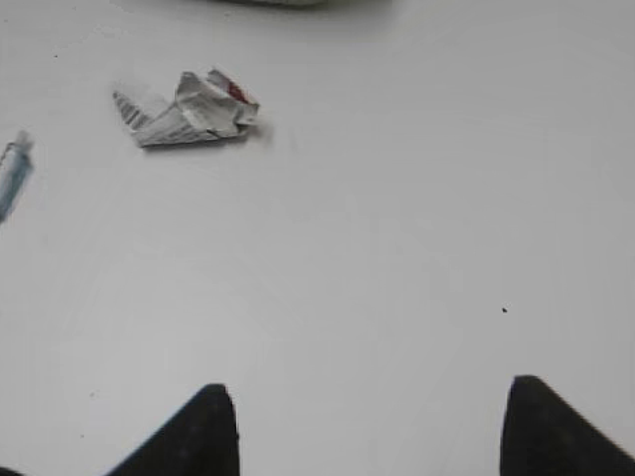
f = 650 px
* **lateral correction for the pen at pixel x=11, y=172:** Left
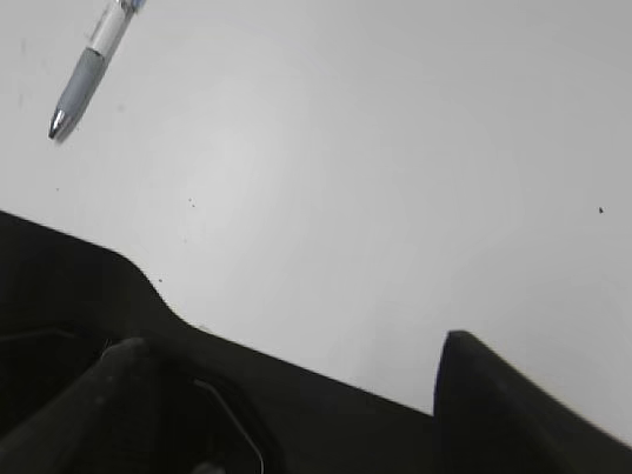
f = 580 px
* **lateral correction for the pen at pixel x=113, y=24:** Left
